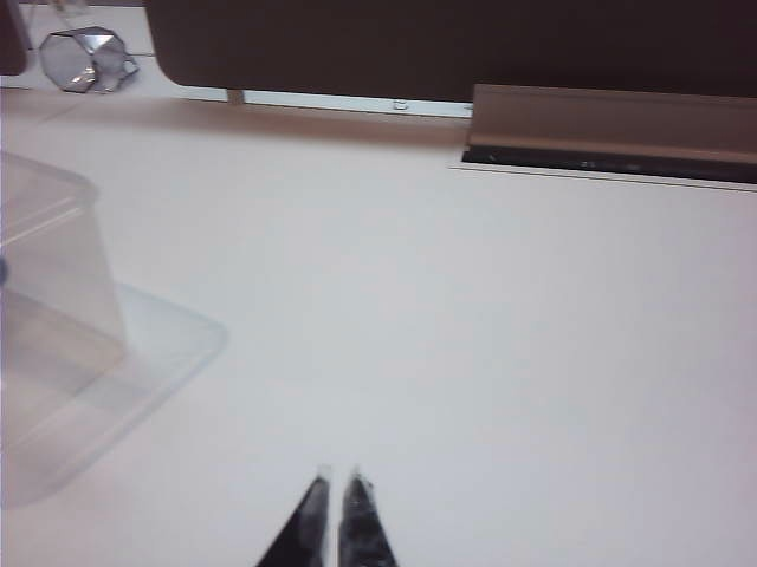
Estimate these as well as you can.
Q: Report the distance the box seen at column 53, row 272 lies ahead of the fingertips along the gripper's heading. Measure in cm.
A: 16.2
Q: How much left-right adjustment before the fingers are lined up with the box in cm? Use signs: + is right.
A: -15.6
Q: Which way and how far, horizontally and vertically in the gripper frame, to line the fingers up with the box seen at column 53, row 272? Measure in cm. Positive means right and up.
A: -15.6, -5.2
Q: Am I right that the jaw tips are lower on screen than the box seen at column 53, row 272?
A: yes
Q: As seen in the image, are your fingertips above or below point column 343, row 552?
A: above
